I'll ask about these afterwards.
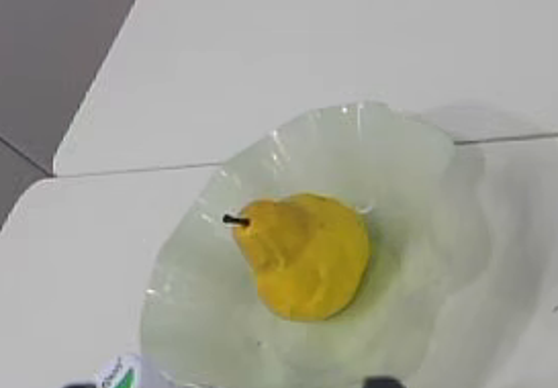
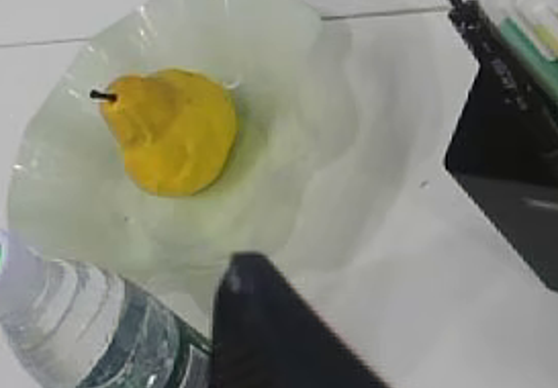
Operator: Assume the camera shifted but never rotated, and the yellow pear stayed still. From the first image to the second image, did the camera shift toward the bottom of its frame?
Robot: yes
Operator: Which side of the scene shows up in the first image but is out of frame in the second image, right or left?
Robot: left
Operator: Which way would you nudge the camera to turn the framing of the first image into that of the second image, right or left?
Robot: right
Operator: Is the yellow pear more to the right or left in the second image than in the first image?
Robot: left
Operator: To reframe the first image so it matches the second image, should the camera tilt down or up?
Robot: down
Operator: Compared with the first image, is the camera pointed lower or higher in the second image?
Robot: lower
